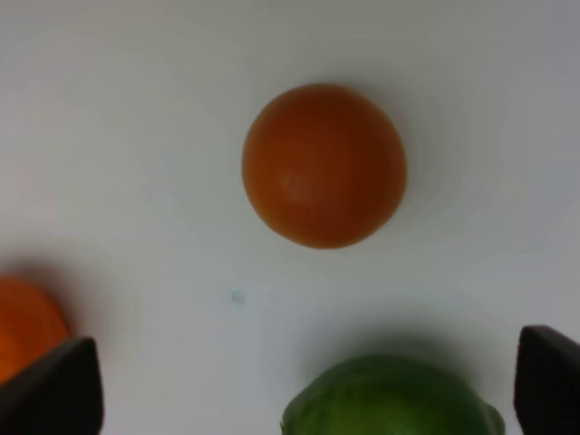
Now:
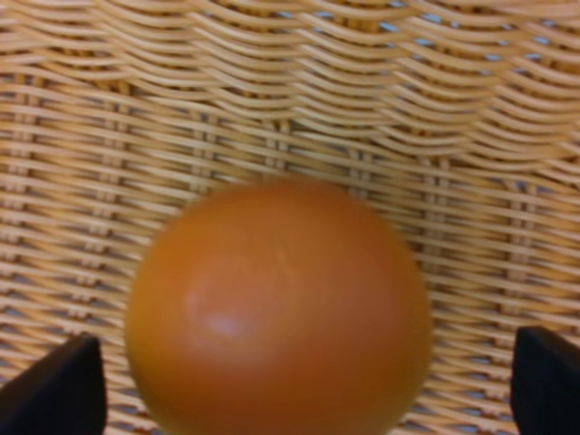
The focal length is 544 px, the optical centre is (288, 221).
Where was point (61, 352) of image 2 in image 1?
on the gripper
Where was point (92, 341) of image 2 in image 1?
on the gripper
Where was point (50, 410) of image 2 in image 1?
on the gripper
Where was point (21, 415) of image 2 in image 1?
on the gripper
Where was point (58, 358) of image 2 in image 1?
on the gripper
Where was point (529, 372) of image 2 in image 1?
on the gripper
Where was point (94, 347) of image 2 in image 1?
on the gripper
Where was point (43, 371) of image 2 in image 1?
on the gripper
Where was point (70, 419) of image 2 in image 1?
on the gripper
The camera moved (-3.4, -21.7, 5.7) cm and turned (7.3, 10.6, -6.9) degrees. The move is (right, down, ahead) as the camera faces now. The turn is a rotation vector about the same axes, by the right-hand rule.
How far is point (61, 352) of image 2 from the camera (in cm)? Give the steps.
Match in image 1: it moves with the camera, so can't triangulate
Depth ≈ 10.8 cm
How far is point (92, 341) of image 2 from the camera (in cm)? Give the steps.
Match in image 1: it moves with the camera, so can't triangulate
Depth ≈ 11.4 cm
